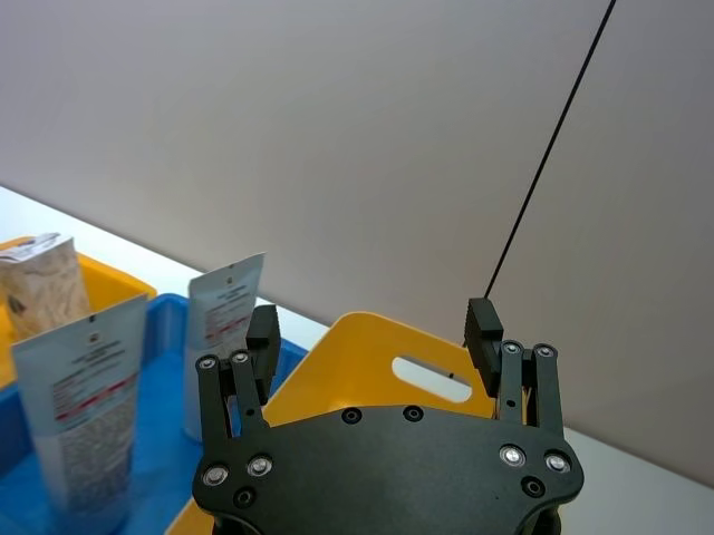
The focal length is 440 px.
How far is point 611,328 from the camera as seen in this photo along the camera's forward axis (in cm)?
46.4

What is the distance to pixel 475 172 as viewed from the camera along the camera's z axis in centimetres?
45.8

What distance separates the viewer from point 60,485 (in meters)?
0.256

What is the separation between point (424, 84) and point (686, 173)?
0.255 meters

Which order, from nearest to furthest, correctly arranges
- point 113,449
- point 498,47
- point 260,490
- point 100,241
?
1. point 260,490
2. point 113,449
3. point 498,47
4. point 100,241

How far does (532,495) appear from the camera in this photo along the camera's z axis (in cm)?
9.8

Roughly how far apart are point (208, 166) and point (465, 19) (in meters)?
0.354

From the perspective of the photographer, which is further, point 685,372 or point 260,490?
point 685,372

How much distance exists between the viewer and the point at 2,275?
37.0 centimetres

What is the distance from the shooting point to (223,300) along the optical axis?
12.36 inches

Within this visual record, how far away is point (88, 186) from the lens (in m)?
0.659

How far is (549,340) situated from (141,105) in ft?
1.922

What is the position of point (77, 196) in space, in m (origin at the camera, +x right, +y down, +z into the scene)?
(-0.437, -0.106, 0.675)

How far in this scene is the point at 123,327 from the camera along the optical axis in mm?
252

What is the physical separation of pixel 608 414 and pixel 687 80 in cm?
35.4

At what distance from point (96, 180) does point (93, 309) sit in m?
0.268

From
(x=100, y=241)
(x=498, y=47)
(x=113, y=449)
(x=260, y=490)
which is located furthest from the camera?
(x=100, y=241)

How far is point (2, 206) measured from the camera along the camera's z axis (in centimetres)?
65.6

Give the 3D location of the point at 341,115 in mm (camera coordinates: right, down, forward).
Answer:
(-19, -165, 484)

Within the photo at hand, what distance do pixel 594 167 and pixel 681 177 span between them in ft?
0.236

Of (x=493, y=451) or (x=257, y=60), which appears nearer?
(x=493, y=451)

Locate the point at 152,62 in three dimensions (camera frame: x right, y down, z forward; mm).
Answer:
(-256, -251, 539)

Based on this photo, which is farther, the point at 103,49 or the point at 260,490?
the point at 103,49
